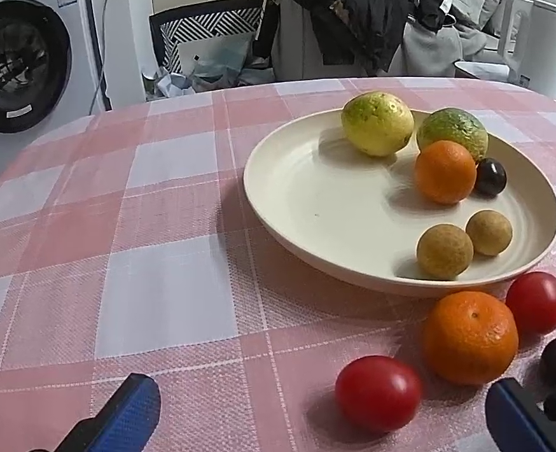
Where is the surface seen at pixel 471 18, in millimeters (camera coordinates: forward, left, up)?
(1163, -677, 786)

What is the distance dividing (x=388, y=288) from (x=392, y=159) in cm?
14.7

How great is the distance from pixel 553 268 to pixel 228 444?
0.662ft

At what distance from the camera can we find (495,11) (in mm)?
1259

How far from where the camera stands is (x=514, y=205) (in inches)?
9.06

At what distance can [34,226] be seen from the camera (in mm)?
261

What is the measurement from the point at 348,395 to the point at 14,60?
1.672m

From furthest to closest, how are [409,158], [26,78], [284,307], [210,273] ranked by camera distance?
1. [26,78]
2. [409,158]
3. [210,273]
4. [284,307]

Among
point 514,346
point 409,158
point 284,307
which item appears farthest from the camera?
point 409,158

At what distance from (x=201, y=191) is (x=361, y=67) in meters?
0.967

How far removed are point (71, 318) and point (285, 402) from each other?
0.127 meters

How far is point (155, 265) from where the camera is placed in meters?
0.217

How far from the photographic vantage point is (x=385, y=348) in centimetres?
16.3

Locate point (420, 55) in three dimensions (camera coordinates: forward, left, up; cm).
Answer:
(109.1, -43.3, 54.8)

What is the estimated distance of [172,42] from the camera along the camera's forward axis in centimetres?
167.8

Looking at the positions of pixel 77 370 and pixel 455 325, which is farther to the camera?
pixel 77 370

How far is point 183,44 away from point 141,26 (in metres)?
0.393

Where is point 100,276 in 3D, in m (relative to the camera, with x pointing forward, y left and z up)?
(0.213, 0.106, -0.027)

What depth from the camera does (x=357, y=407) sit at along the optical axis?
124 millimetres

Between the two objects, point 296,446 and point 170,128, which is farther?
point 170,128

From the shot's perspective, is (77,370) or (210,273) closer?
(77,370)

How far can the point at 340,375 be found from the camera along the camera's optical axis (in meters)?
0.134

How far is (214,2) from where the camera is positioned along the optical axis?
5.280 ft
